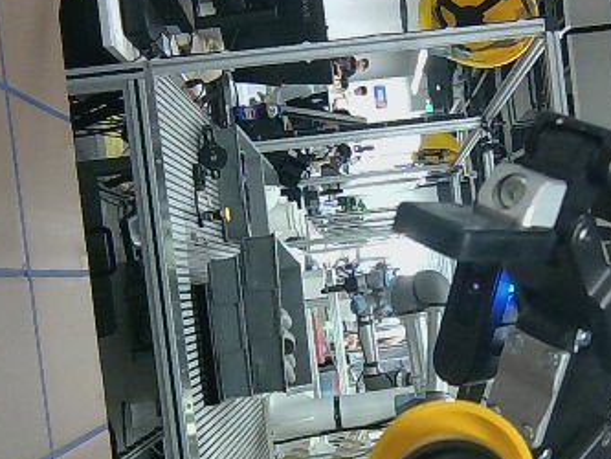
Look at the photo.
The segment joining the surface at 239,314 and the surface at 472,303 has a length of 2.01 meters.
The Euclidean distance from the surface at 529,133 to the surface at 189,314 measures 1.88 meters.
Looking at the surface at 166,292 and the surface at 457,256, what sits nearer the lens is the surface at 457,256.
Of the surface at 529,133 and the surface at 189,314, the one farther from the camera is the surface at 189,314.
